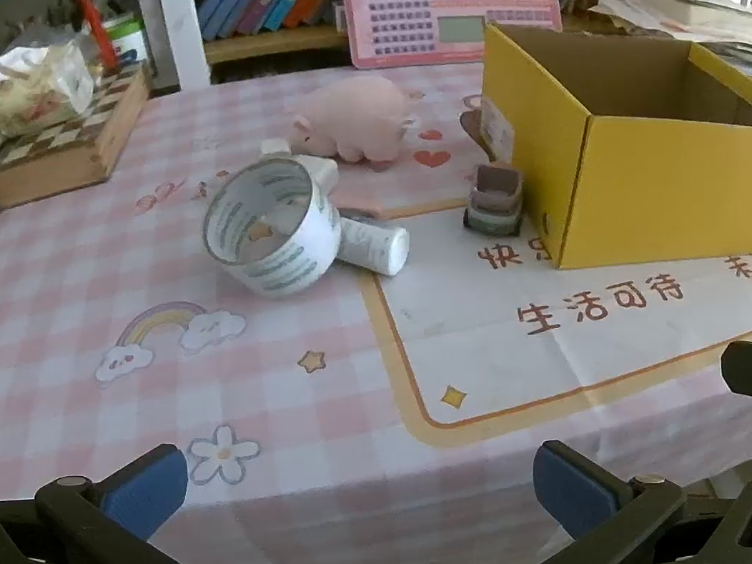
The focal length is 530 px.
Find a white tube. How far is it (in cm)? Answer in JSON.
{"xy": [375, 248], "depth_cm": 34.1}
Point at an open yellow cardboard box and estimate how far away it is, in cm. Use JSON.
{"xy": [675, 182], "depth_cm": 30.5}
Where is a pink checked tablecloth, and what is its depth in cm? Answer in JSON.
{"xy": [73, 297], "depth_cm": 36.8}
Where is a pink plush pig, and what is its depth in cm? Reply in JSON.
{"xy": [356, 126], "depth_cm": 43.8}
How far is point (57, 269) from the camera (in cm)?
39.5
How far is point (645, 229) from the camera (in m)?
0.334
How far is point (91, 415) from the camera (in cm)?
29.0
